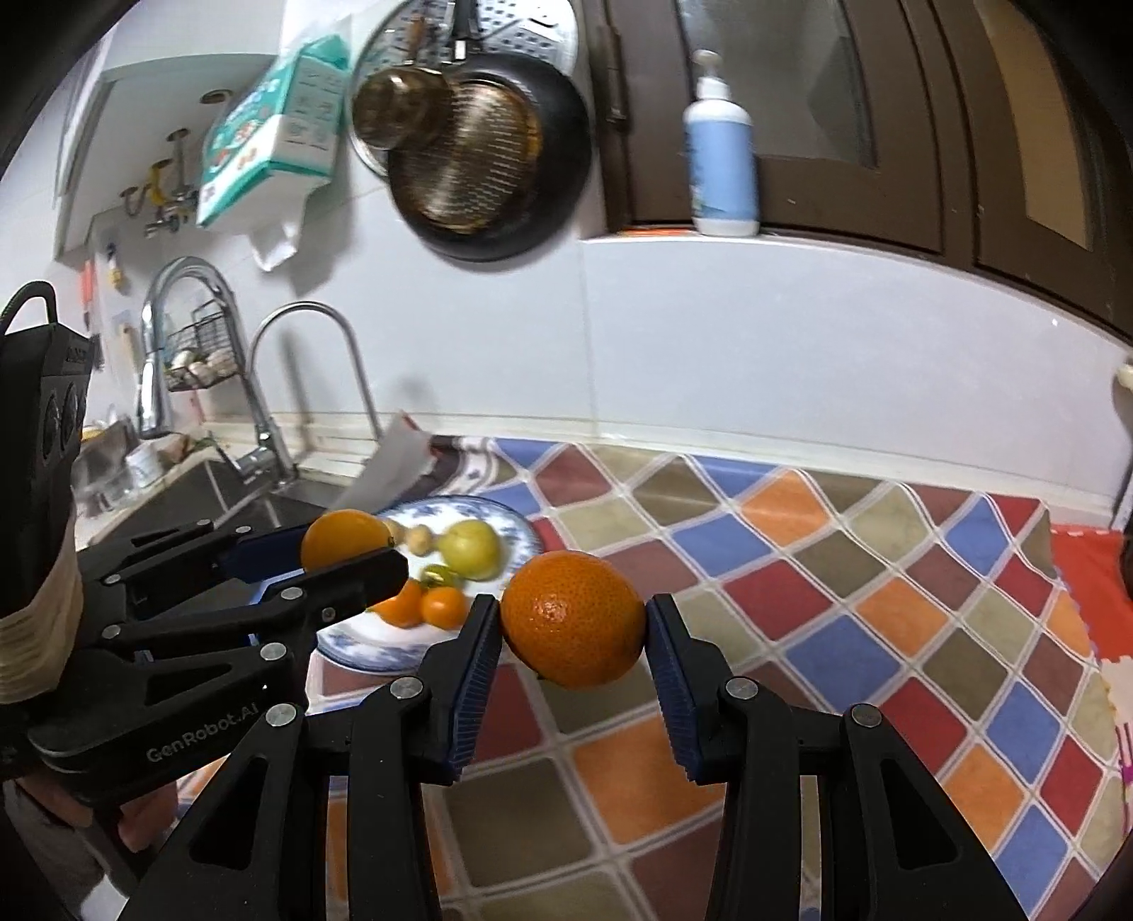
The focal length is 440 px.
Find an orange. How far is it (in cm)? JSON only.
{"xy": [572, 618], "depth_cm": 10.3}
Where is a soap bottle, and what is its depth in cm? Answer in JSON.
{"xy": [717, 126], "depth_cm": 25.9}
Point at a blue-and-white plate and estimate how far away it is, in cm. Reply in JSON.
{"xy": [363, 644], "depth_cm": 28.3}
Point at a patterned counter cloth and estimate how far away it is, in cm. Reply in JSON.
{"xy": [926, 602], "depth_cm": 26.0}
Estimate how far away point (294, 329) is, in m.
0.547
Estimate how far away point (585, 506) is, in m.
0.428
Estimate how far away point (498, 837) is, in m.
0.171
